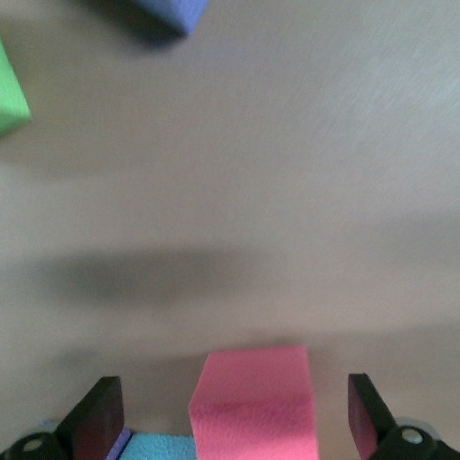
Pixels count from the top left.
[request] After turning the image a quarter turn counterclockwise, would the pink block near (252, 406) sit above or below the light blue block near (151, 455)?
[reply] above
[request] Along the camera's left-right direction, which way would the light blue block near (151, 455) have to move to get closer to the pink block near (252, 406): left or right?
[reply] right
